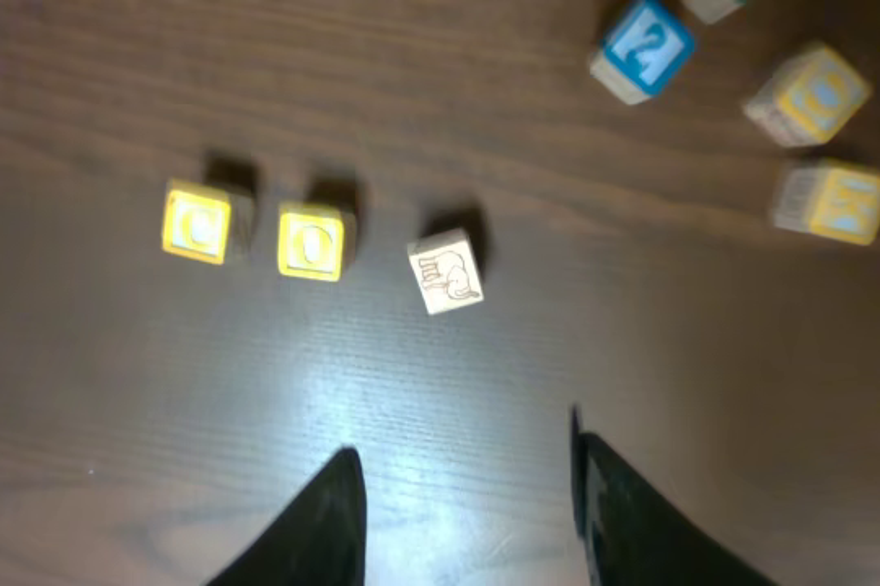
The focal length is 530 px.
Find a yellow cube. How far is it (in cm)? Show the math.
Pixel: (313, 230)
Opposite edges: (308, 277), (313, 206)
Size in the image = √((313 − 308)² + (277 − 206)²) = 71 px
Actual size ≈ 3.4 cm
Distance from the camera = focal length × actual size / size in the image = 530 × 3.4 / 71 = 25.4 cm
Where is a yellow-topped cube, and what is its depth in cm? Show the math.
Pixel: (196, 220)
Opposite edges: (191, 258), (203, 186)
Size in the image = √((203 − 191)² + (258 − 186)²) = 73 px
Actual size ≈ 3.5 cm
Distance from the camera = focal length × actual size / size in the image = 530 × 3.5 / 73 = 25.4 cm
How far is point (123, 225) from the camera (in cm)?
28.0
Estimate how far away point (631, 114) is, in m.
0.26
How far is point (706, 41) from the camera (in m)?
0.25
